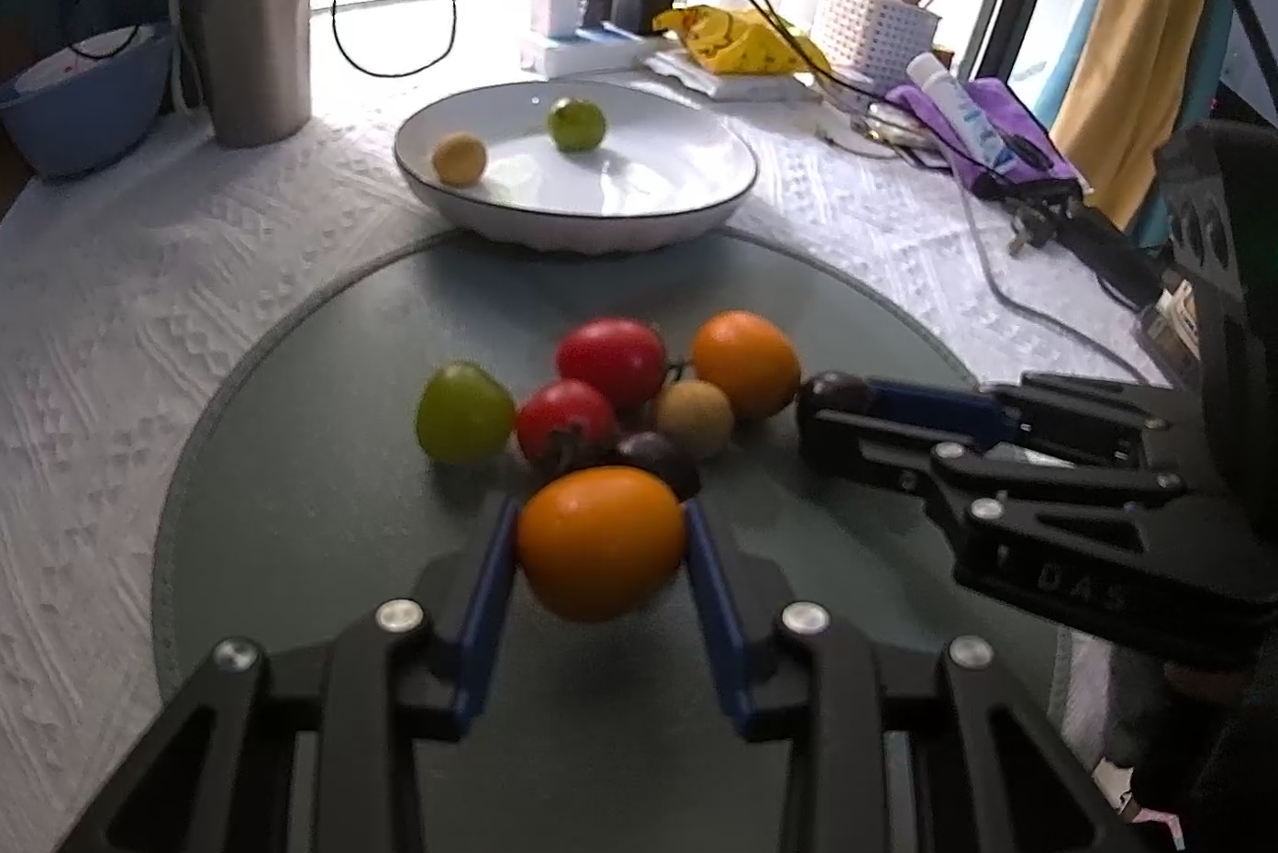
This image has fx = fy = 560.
Judging by the image, how wide do you think the green fruit at pixel 462,414 is?
0.027 m
In terms of distance to the camera, which is greater: the orange fruit at pixel 603,543 or the steel tumbler?
(A) the orange fruit (B) the steel tumbler
B
Between the green fruit at pixel 462,414 and the white plate, which is nearer the lens?
(A) the green fruit (B) the white plate
A
how far away is the white basket from the camera in this shot
(A) 0.146 m (B) 0.652 m (C) 0.240 m (D) 0.396 m
D
Which is farther from the spot the photo was taken from, the grey round mat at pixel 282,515 or the small yellow fruit at pixel 461,159?
(A) the small yellow fruit (B) the grey round mat
A
